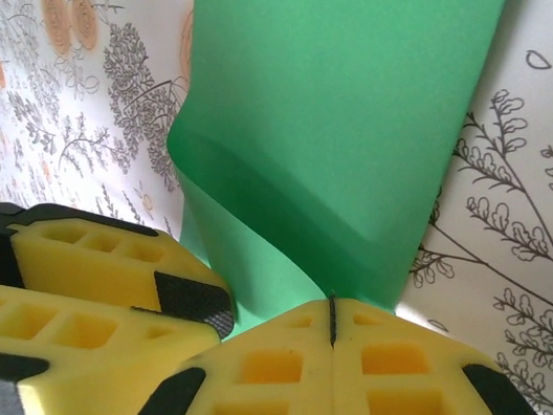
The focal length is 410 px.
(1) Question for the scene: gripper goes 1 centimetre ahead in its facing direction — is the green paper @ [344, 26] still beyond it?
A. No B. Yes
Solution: B
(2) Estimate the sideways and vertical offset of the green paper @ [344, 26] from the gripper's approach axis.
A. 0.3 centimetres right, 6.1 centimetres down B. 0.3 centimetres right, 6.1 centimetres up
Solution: B
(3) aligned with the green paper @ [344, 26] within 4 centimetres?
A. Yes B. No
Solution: B
